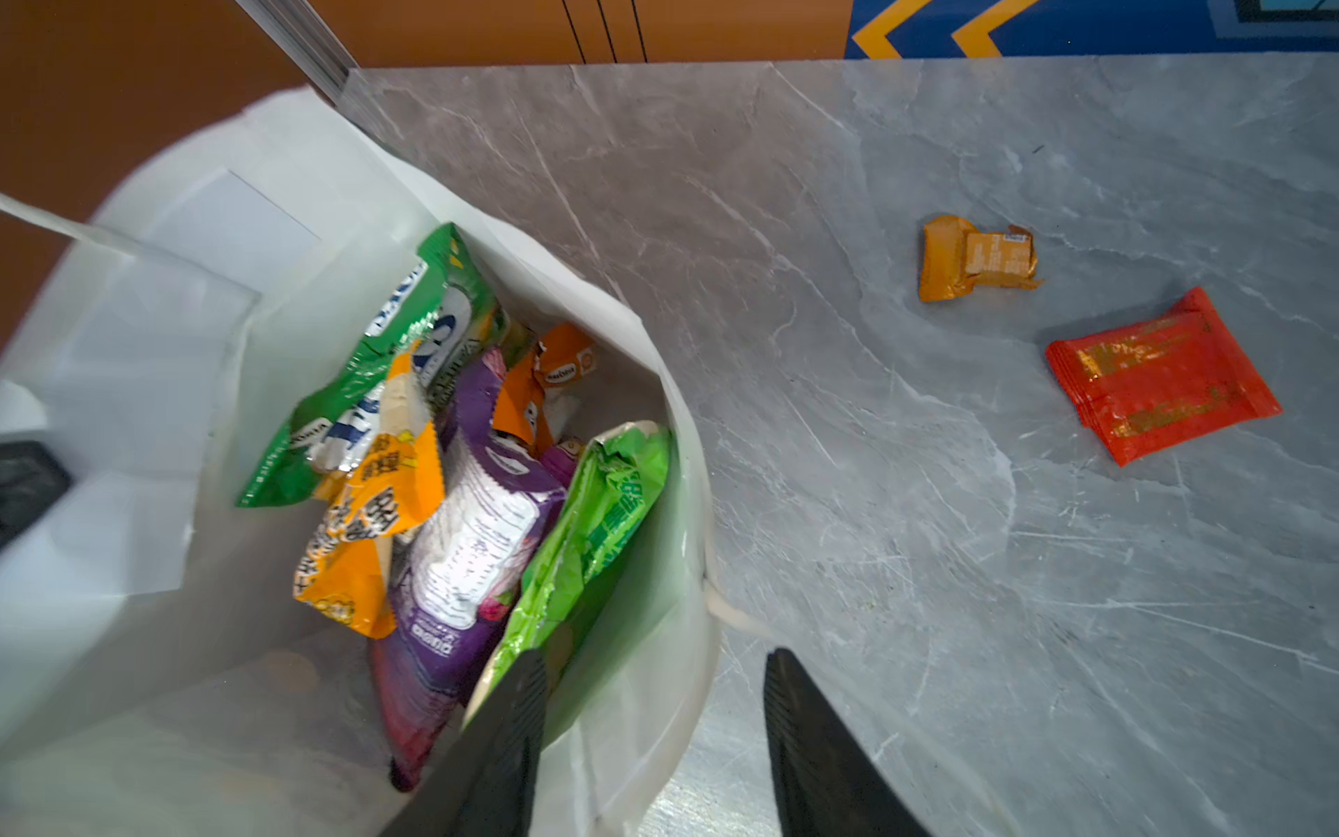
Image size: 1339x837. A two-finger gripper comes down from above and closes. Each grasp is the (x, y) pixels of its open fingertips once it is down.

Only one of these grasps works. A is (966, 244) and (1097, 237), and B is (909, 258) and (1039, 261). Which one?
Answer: B

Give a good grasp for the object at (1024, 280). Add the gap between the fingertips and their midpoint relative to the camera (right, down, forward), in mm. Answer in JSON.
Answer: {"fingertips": [[911, 246], [1038, 276]], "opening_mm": 89, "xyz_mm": [245, -103, 360]}

